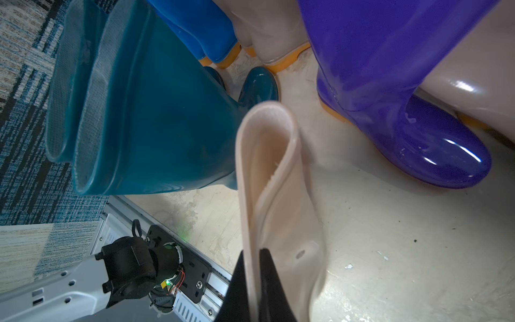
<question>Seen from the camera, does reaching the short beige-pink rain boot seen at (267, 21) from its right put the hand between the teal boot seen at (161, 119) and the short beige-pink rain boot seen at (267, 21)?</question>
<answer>no</answer>
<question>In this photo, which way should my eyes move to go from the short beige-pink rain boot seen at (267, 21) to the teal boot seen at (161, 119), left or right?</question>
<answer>left</answer>
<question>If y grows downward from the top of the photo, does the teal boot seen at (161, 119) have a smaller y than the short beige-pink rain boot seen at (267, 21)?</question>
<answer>no</answer>
